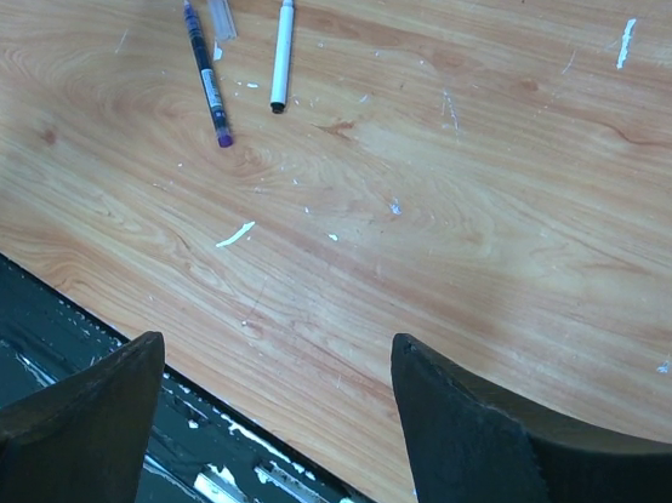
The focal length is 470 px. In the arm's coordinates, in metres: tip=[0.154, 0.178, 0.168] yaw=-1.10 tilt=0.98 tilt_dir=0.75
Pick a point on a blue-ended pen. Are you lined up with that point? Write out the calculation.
Blue-ended pen: at (191, 17)
Going straight down, the gripper lands at: (366, 325)
Offset right in the image ≈ -0.128 m
Offset up in the image ≈ 0.227 m
Image right, in the arm's axes = (cos(yaw), sin(yaw)) = (cos(-1.10), sin(-1.10)) = (0.454, -0.891)
Image up, in the arm's axes = (-sin(yaw), cos(yaw)) = (0.891, 0.454)
Move = offset right · image right + offset up · image up = -0.128 · (0.454, -0.891) + 0.227 · (0.891, 0.454) = (0.144, 0.217) m
Goal = tip + move = (0.154, 0.178) + (0.144, 0.217) = (0.298, 0.395) m
Distance to move = √(0.144² + 0.217²) = 0.260 m
Lined up (within 0.02 m)? 0.260 ≥ 0.02, so no
